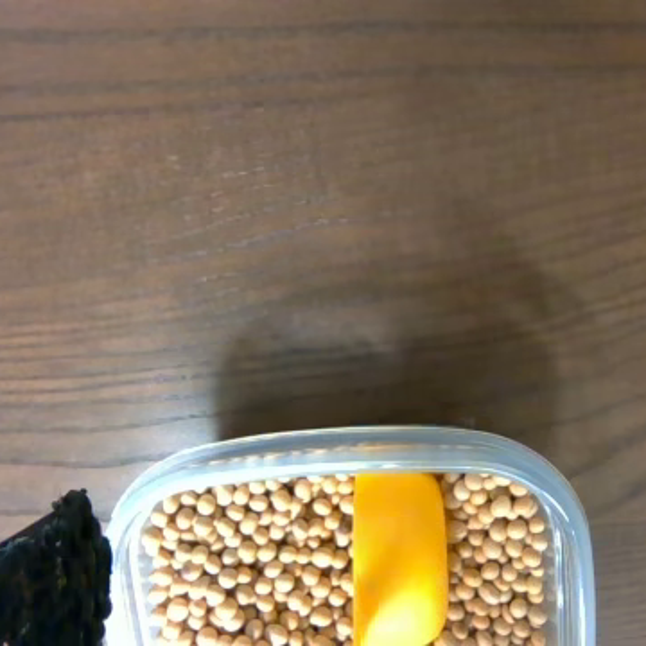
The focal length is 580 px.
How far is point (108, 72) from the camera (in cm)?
23.3
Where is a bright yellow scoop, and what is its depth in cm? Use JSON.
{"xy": [401, 521], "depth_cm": 18.8}
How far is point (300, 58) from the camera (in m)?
0.231
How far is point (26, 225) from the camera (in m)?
0.244
